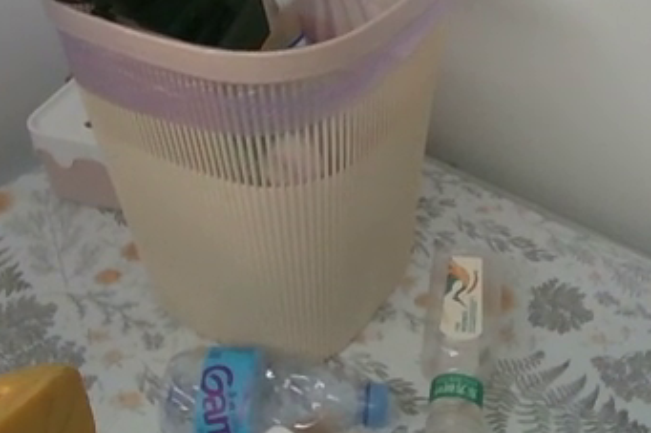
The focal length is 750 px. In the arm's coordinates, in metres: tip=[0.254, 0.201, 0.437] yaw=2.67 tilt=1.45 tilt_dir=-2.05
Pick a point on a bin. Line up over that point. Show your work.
Bin: at (268, 168)
Going straight down, the gripper lands: below the picture
Gap right in the picture ~ -0.082 m
Gap up in the picture ~ 0.315 m
Picture right, in the arm's axes = (cos(yaw), sin(yaw)) = (cos(2.67), sin(2.67)) = (-0.891, 0.454)
Picture up, in the arm's axes = (-sin(yaw), cos(yaw)) = (-0.454, -0.891)
Move = gap right * picture right + gap up * picture up = -0.082 * (-0.891, 0.454) + 0.315 * (-0.454, -0.891) = (-0.070, -0.318) m
Goal = tip + move = (0.254, 0.201) + (-0.070, -0.318) = (0.184, -0.117) m
Distance to move = sqrt((-0.070)**2 + (-0.318)**2) = 0.326 m
Already lined up (within 0.02 m)? 0.326 >= 0.02, so no
